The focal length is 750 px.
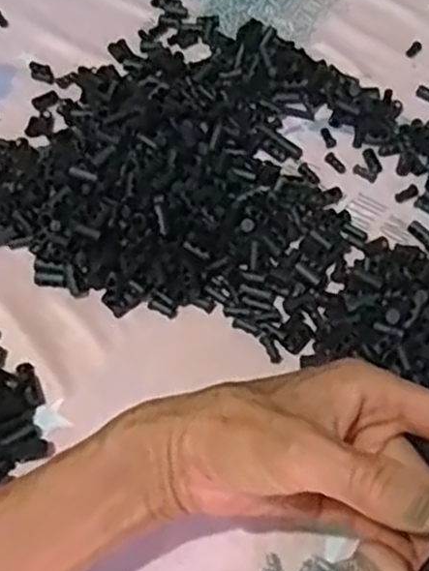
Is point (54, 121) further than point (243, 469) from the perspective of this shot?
Yes

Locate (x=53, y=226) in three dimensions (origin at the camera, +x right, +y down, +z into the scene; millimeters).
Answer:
(-97, -36, 460)

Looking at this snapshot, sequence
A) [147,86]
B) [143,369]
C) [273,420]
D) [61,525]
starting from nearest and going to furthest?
[273,420] → [61,525] → [143,369] → [147,86]

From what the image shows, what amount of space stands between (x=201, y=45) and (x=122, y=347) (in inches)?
10.98

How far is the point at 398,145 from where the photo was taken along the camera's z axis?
52.7 centimetres

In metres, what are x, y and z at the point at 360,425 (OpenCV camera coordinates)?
(0.059, 0.056, 0.305)

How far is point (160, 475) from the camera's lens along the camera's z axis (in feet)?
1.016

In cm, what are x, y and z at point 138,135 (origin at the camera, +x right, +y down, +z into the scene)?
(-4.8, -9.7, 48.3)

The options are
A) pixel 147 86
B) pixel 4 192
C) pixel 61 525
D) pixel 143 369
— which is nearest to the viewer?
pixel 61 525

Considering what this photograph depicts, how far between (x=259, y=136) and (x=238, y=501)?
28.6cm

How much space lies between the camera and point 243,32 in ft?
1.935

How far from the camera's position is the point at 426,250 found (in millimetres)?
471

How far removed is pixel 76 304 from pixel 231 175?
13.3cm

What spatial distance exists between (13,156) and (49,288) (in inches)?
4.34

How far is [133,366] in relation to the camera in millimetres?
429

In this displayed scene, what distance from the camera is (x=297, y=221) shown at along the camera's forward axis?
481 millimetres

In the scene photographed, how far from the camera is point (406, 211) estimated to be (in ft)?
1.625

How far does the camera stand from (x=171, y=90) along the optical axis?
1.739 ft

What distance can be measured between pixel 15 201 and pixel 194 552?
23.3cm

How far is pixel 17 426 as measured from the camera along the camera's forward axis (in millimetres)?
398

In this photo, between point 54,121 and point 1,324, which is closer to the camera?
point 1,324

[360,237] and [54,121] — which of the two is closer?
[360,237]

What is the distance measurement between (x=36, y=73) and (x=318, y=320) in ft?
0.963
